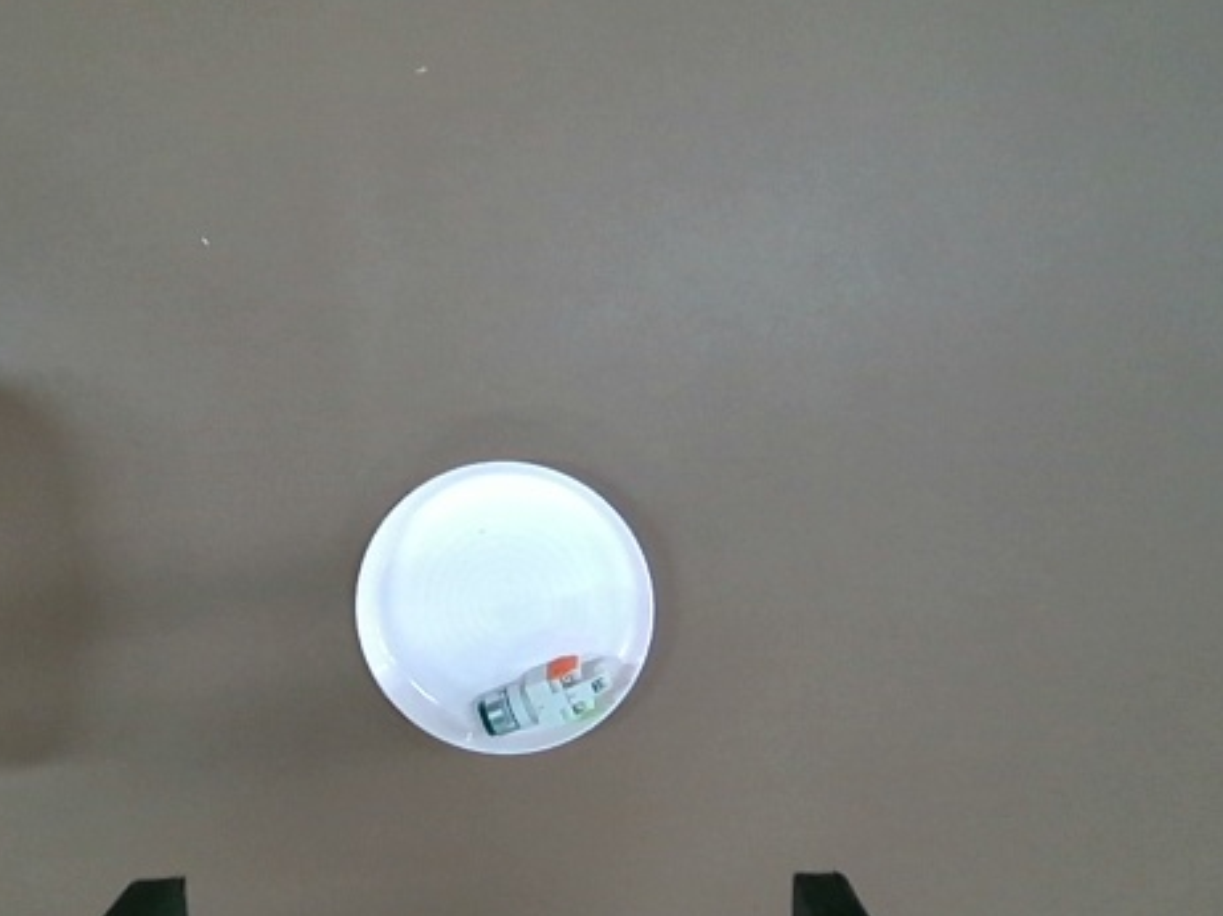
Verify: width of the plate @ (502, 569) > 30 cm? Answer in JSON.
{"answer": false}
